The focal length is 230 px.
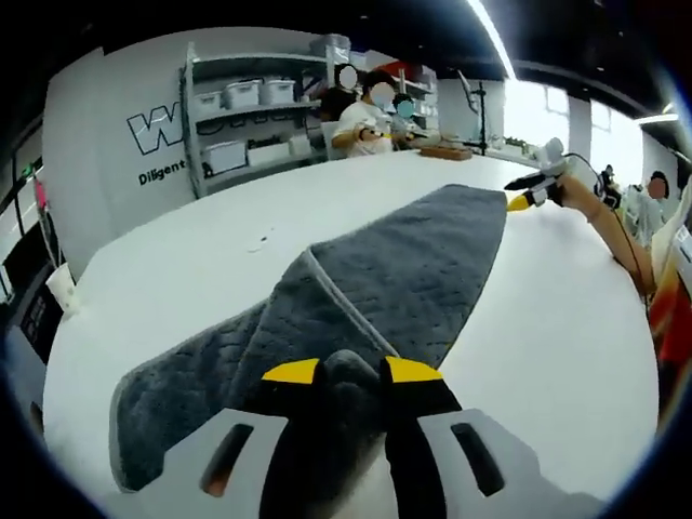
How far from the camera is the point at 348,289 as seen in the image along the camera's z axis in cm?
21.1

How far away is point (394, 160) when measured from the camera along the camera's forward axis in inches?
41.68

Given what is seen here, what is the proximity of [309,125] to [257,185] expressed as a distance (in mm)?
2388

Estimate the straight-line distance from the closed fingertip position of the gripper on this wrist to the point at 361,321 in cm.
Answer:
4.7

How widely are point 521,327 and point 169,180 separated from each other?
8.643 ft

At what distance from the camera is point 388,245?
0.281 m

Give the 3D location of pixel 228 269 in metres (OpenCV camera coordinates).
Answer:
(-0.160, 0.014, 0.271)

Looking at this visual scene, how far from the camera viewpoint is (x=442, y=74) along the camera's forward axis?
13.408ft

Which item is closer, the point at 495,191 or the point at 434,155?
the point at 495,191

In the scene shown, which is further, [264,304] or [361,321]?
[264,304]

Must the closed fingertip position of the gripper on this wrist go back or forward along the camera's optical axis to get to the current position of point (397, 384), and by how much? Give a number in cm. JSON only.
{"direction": "back", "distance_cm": 4.0}

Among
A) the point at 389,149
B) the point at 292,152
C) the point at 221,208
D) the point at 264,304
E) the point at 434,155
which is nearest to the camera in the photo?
the point at 264,304

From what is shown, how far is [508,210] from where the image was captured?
383 mm

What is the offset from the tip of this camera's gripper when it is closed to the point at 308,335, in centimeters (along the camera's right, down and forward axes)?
(-2.9, 0.6, 3.7)

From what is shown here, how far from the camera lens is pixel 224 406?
10.8cm

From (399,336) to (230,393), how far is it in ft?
0.410

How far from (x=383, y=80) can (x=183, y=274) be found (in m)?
1.713

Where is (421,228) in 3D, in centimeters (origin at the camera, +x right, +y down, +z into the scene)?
(10.2, -4.4, 31.9)

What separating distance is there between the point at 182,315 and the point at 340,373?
191 mm

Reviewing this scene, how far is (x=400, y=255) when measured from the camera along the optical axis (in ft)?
0.850

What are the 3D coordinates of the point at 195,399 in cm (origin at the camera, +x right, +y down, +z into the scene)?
(-10.5, 9.5, 10.7)

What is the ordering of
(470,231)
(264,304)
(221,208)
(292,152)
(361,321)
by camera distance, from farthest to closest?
(292,152)
(221,208)
(470,231)
(264,304)
(361,321)

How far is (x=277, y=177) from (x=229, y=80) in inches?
83.04

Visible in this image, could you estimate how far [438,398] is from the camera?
2.84 inches

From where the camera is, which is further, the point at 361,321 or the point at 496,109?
the point at 496,109

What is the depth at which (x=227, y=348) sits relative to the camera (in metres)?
0.151

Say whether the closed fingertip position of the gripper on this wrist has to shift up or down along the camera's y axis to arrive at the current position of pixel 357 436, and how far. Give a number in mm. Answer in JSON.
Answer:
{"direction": "down", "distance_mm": 46}
